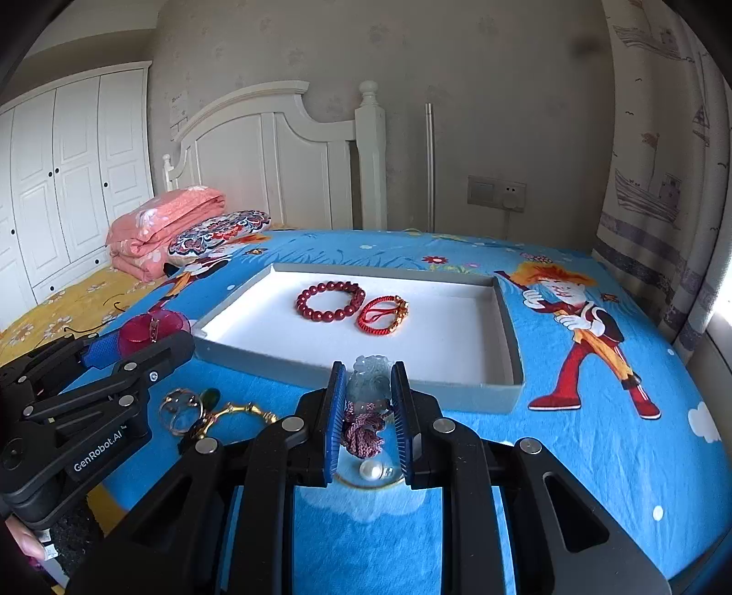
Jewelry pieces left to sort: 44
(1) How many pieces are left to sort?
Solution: 44 pieces
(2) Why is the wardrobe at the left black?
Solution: The wardrobe is actually white, not black.
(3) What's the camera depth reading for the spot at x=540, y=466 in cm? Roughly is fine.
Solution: 5
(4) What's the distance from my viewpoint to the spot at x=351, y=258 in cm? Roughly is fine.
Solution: 45
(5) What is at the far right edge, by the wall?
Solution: It is a light curtain with a sailing ship pattern.
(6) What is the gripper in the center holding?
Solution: A pale translucent pendant with a tassel
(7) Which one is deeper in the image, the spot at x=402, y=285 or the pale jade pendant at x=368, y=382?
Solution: spot at x=402, y=285
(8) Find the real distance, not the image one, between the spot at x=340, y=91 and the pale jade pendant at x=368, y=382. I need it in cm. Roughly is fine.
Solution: 101
